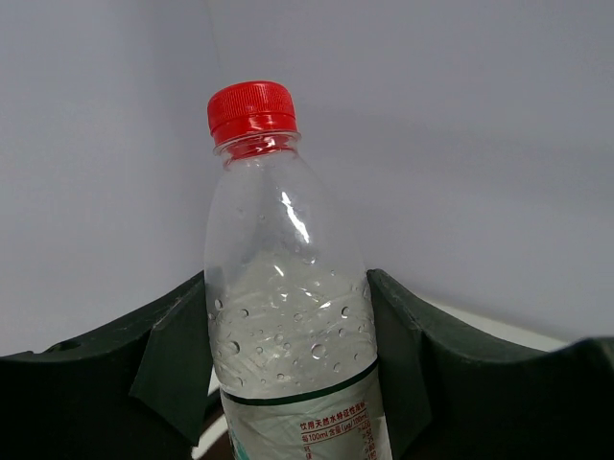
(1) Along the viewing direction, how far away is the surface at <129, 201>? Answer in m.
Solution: about 0.452 m
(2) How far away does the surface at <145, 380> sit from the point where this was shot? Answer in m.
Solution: about 0.080 m
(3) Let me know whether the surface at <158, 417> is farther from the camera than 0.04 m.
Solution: yes
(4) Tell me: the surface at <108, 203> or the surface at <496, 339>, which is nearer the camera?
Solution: the surface at <496, 339>
